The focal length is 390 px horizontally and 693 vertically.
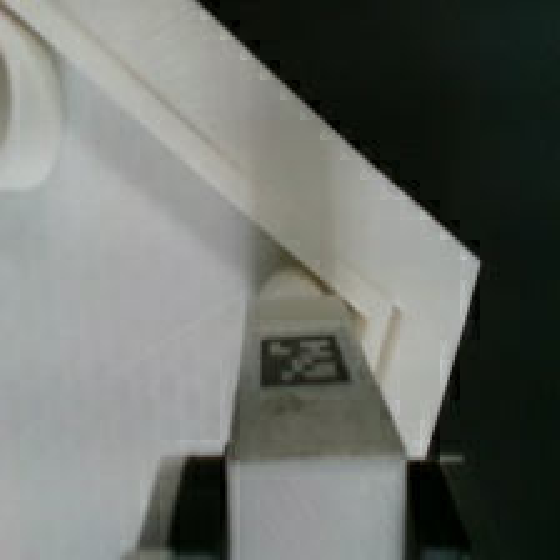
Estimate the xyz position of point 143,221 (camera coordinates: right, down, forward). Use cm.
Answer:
(-5.3, -1.2, 15.0)

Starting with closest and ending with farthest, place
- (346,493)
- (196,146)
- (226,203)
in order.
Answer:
(346,493), (196,146), (226,203)

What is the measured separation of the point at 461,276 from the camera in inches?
5.22

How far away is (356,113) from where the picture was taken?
0.154 metres

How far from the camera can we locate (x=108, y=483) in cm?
15.7

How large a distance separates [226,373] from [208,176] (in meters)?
0.049

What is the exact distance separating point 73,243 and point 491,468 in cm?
17.5

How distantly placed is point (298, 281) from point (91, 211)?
0.262ft

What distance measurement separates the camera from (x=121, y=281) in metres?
0.152

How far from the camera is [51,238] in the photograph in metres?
0.150

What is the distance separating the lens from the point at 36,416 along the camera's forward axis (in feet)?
0.507

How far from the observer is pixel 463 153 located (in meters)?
0.156

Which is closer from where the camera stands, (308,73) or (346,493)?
(346,493)

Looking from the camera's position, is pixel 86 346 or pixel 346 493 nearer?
pixel 346 493

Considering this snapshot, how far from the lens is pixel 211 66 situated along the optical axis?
12.4 centimetres

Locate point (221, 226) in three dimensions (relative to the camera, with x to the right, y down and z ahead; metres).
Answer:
(-0.024, -0.011, 0.151)

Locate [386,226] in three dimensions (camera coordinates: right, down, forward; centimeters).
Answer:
(3.4, -0.9, 13.0)

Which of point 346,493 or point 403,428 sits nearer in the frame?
point 346,493

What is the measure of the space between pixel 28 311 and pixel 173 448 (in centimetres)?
6.2

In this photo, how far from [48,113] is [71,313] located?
42 millimetres

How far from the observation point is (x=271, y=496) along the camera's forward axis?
66 mm

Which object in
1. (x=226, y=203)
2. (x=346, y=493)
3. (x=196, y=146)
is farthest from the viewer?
(x=226, y=203)
